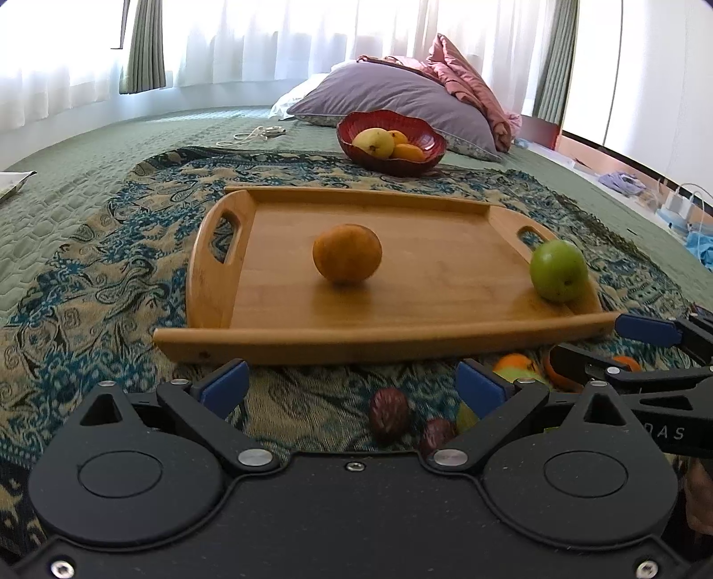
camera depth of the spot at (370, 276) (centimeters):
24.9
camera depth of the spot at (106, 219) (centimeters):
32.6
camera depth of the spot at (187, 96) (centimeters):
140.4
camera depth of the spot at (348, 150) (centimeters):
57.5
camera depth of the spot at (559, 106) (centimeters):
140.0
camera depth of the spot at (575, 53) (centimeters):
116.6
